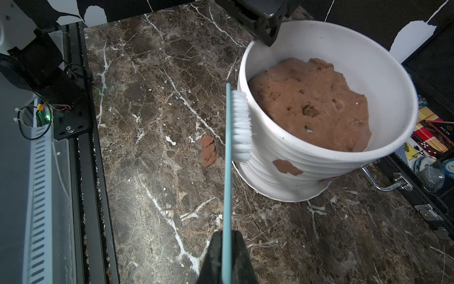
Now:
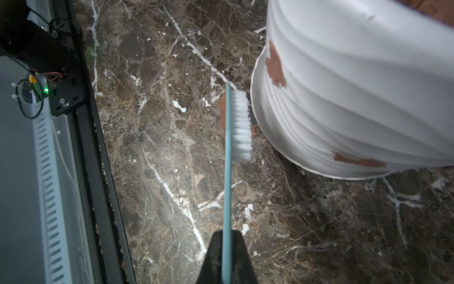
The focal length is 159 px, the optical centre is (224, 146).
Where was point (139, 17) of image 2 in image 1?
[144, 73]
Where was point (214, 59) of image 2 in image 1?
[199, 110]
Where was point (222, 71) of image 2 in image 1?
[204, 119]
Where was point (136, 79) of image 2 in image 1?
[137, 117]
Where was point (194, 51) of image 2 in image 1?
[184, 103]
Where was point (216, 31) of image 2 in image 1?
[201, 91]
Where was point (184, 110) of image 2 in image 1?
[174, 143]
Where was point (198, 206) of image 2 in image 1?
[181, 216]
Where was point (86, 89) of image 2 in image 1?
[91, 120]
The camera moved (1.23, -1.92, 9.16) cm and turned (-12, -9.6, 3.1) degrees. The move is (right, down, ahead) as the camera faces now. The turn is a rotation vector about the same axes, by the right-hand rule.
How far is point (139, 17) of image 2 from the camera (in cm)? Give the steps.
Same point in image 1: (144, 73)
Lens distortion: small, but non-square pixels can throw off triangulation
Depth ≈ 31.3 cm
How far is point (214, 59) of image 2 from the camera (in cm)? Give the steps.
Same point in image 1: (199, 110)
Lens distortion: small, but non-square pixels can throw off triangulation
Depth ≈ 26.4 cm
